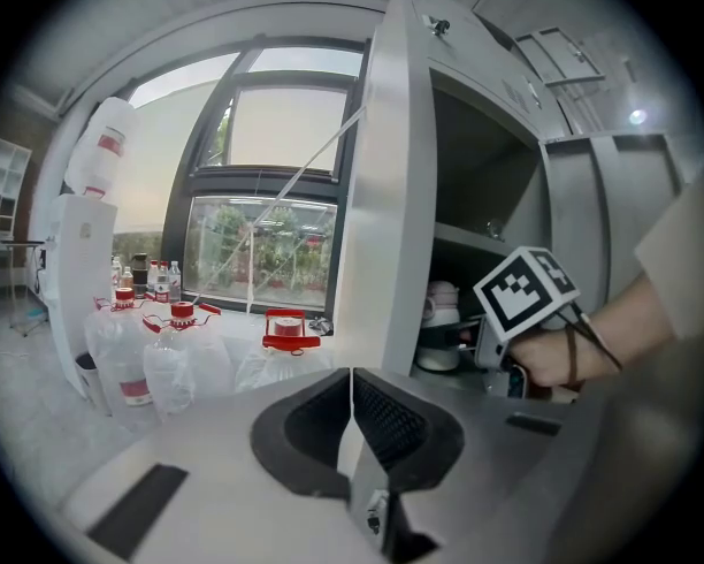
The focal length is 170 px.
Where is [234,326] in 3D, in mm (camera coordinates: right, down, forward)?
(-444, 168, 571)

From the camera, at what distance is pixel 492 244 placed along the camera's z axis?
8.36 inches

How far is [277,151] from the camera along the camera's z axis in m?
0.783

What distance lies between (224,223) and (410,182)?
99.3 cm

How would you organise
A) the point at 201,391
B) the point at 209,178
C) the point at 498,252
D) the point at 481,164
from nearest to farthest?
the point at 498,252, the point at 201,391, the point at 481,164, the point at 209,178

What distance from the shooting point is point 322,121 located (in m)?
0.797

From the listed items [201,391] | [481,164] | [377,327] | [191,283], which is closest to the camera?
[377,327]

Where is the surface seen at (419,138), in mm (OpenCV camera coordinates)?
(63, -133, 129)

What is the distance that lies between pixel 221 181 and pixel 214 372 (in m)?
0.890

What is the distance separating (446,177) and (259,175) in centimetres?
82.0

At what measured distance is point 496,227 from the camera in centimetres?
26.7

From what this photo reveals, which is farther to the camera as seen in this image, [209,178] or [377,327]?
[209,178]

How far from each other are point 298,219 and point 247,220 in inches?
10.62

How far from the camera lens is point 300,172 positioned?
1.613ft

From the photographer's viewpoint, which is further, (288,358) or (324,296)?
(324,296)

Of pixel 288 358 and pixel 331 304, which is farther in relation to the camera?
pixel 331 304

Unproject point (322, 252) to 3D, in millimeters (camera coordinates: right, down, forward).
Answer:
(-148, -149, 867)

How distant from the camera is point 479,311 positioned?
13.79 inches

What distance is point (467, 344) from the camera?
0.173m

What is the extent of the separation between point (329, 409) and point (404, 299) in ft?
0.315

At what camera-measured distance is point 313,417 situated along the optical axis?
6.6cm

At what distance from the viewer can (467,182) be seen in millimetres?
395

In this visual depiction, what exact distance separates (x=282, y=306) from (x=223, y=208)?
0.619 meters
